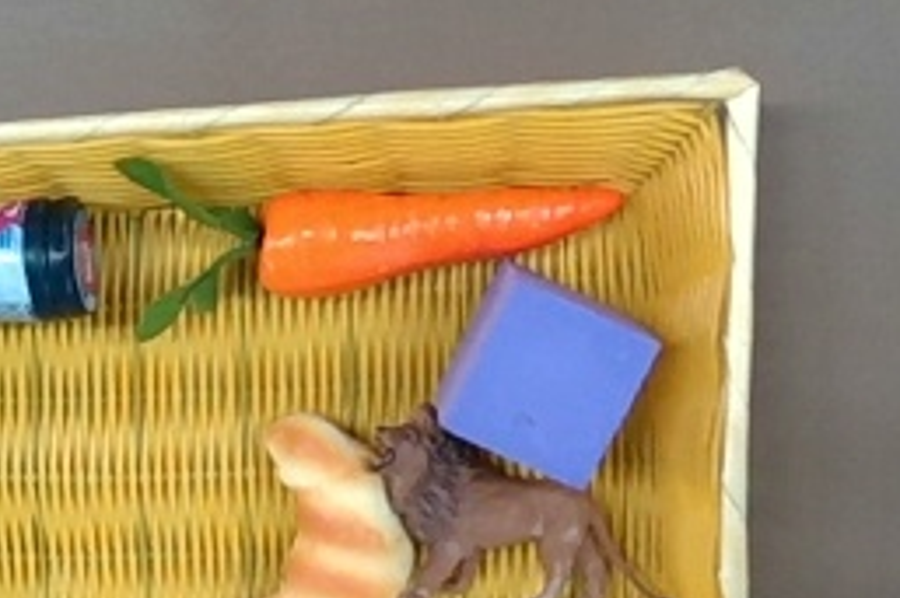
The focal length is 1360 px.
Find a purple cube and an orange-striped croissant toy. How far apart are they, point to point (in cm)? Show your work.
Purple cube: at (551, 372), depth ≈ 49.3 cm
Orange-striped croissant toy: at (320, 557), depth ≈ 54.4 cm
Difference in the image plane ≈ 11.4 cm
Depth difference = 54.4 - 49.3 = 5.1 cm
Distance = √(difference in the image plane² + depth difference²) = √(11.4² + 5.1²) = 12.5 cm
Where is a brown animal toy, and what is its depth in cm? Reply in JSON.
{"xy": [506, 522], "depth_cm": 53.4}
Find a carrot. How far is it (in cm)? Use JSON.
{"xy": [421, 236], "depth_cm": 52.1}
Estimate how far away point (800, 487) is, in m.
0.552
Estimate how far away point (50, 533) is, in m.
0.581
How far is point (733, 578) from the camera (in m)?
0.492
